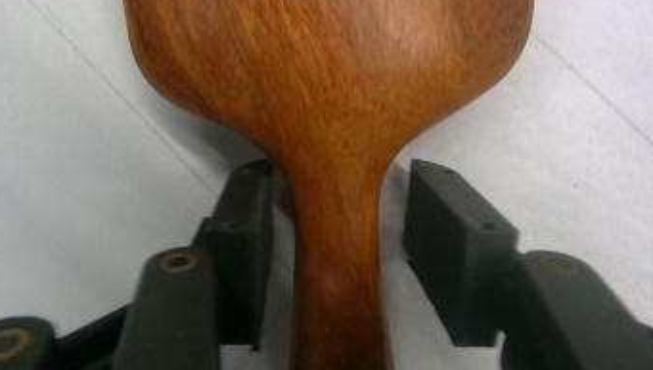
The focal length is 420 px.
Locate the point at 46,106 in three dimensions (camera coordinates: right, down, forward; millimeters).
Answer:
(-78, -22, 110)

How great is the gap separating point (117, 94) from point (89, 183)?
2.6 centimetres

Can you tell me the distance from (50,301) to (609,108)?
16.1 cm

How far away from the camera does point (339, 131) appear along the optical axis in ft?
0.254

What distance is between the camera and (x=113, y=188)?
0.362ft

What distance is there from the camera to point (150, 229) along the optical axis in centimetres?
11.0

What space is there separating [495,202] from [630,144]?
0.133 ft

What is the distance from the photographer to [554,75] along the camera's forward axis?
4.61 inches

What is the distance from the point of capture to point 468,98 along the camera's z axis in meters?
0.083

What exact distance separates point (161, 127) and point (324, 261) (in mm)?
64

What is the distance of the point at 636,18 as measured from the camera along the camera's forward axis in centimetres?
11.9

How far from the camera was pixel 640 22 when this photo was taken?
119 millimetres

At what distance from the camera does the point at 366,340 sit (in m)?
0.076

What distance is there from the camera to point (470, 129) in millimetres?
115

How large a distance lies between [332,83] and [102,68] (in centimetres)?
7.4

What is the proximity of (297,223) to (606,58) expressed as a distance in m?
0.100

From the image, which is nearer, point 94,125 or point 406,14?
point 406,14

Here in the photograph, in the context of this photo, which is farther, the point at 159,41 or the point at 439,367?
the point at 439,367

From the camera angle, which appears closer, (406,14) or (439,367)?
(406,14)

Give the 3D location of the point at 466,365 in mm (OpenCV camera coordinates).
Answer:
(37, 47, 113)

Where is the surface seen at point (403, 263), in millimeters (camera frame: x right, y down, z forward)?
(20, 21, 113)
